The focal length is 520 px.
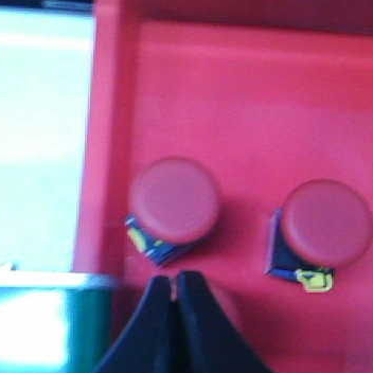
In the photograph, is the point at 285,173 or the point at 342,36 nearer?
the point at 285,173

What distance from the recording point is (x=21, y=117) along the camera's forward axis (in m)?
0.304

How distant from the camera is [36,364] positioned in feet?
0.664

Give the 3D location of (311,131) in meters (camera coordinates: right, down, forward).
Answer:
(0.075, -0.033, 0.315)

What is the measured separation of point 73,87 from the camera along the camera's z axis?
12.29 inches

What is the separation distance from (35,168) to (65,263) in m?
0.058

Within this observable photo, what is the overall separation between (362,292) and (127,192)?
0.460 feet

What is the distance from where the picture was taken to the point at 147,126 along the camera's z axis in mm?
306

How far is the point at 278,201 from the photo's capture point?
0.986ft

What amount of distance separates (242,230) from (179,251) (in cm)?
4.6

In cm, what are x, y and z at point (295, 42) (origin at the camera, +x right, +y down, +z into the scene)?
(6.8, -9.1, 33.0)

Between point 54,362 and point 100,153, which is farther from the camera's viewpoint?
point 100,153

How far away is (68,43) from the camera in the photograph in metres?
0.320

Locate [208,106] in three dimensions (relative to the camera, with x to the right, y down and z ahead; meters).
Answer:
(0.013, -0.048, 0.313)

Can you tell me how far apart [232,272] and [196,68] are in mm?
126

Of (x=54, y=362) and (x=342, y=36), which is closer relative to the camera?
(x=54, y=362)

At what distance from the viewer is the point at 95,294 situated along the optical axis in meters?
0.214

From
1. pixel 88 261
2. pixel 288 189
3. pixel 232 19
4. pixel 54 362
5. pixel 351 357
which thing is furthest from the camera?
pixel 232 19

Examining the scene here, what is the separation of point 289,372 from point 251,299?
1.60 inches

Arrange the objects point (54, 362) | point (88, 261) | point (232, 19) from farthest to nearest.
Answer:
point (232, 19) → point (88, 261) → point (54, 362)

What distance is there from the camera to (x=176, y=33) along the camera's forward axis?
0.325 m

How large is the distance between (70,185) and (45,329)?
10.6cm

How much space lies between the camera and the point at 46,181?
294 millimetres
